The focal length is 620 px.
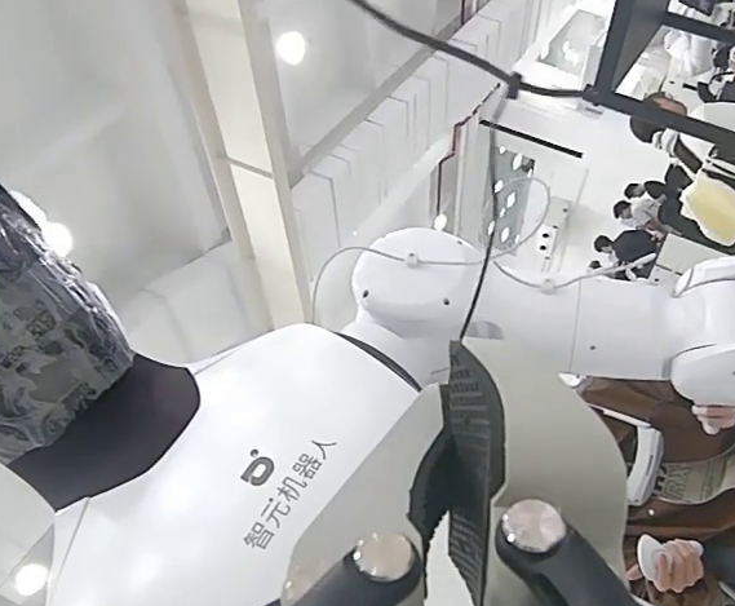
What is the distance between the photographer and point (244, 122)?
313.7 centimetres

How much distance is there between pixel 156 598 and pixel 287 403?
12.8 centimetres

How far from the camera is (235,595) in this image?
0.34 meters

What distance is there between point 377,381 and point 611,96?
2.057ft

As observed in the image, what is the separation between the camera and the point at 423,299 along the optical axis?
0.46 meters

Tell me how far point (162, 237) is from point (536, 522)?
3.54 m

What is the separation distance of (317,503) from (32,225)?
0.28 m

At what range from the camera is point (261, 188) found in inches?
128.63

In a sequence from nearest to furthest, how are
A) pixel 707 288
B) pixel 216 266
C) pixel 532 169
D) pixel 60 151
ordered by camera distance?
pixel 707 288 < pixel 60 151 < pixel 216 266 < pixel 532 169

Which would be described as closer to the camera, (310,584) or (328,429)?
(310,584)

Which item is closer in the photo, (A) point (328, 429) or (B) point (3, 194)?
(A) point (328, 429)

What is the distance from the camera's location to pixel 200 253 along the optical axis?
3.65 meters

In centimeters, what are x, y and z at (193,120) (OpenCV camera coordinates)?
(-88.1, -87.9, 336.3)

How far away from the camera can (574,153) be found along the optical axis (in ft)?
15.58

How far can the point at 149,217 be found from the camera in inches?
131.46

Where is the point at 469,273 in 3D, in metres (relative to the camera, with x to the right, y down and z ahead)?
(0.074, -0.016, 0.467)

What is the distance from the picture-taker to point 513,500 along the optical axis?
8.8 cm

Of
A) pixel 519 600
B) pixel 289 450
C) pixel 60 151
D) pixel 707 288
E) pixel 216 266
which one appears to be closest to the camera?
pixel 519 600

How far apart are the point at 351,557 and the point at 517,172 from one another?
5.07 metres

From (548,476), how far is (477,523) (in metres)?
0.02

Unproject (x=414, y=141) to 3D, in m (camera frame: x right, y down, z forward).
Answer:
(0.290, -1.019, 4.220)

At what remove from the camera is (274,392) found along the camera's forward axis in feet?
1.36

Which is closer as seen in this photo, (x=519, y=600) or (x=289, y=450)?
(x=519, y=600)
